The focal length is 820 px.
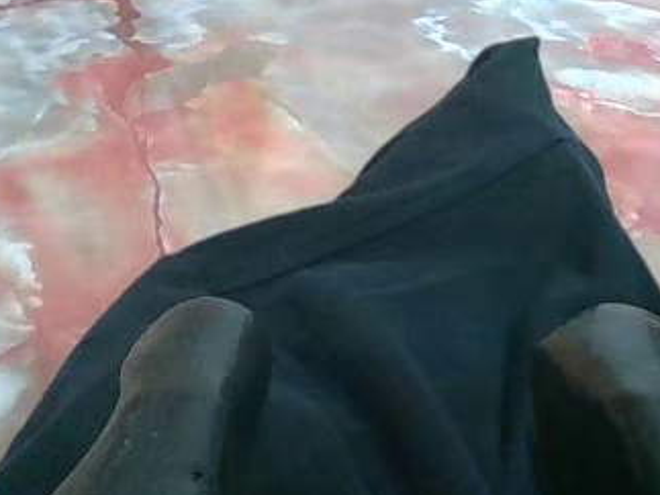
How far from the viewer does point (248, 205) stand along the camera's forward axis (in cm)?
25.0

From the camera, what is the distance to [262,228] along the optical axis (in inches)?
7.09

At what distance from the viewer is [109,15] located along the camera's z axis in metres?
0.393

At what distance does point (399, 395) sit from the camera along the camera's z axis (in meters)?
0.128

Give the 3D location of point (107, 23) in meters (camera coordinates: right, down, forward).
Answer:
(-0.102, -0.101, 0.384)

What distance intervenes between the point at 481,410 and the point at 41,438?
0.231ft

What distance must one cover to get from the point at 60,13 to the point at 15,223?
7.53 inches

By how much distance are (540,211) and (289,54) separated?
19.6 centimetres

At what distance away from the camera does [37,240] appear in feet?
0.751

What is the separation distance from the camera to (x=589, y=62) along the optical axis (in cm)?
38.2

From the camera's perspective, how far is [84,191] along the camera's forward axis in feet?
0.829

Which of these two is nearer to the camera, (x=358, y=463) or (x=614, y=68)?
(x=358, y=463)

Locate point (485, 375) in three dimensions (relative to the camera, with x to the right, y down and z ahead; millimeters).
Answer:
(28, 23, 147)

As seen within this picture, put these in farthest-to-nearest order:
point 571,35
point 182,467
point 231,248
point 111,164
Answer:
1. point 571,35
2. point 111,164
3. point 231,248
4. point 182,467

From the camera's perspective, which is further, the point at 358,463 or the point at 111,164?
the point at 111,164

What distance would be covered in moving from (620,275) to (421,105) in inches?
6.20

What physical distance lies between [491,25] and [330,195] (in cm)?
19.7

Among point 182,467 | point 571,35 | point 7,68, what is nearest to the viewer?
point 182,467

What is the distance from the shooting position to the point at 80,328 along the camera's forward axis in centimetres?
19.8

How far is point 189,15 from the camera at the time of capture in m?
0.399

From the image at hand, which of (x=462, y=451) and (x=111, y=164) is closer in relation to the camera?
(x=462, y=451)

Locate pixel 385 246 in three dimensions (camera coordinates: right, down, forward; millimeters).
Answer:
(12, 0, 179)
